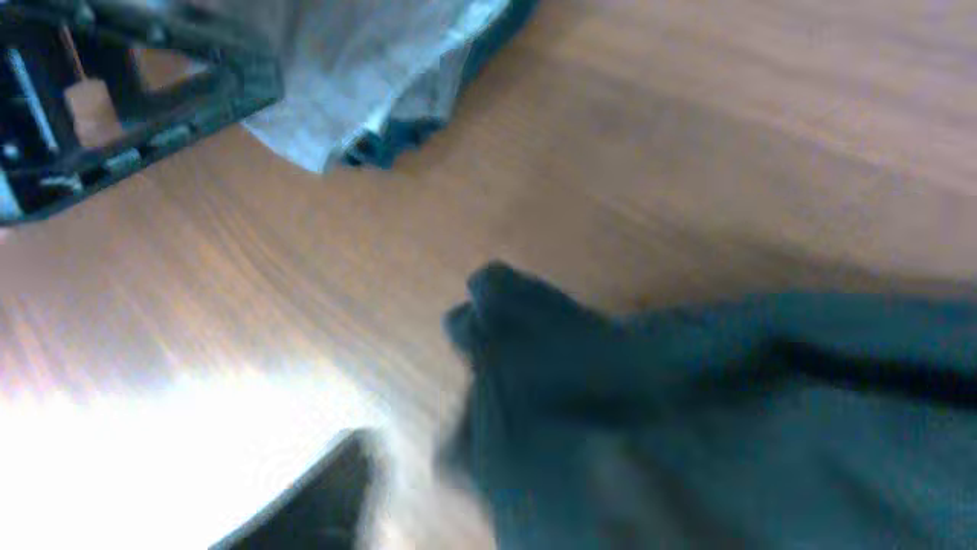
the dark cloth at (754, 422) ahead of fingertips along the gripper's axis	12.5 cm
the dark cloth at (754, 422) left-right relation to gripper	right
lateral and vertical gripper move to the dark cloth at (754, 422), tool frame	right: 13.6 cm and down: 10.1 cm
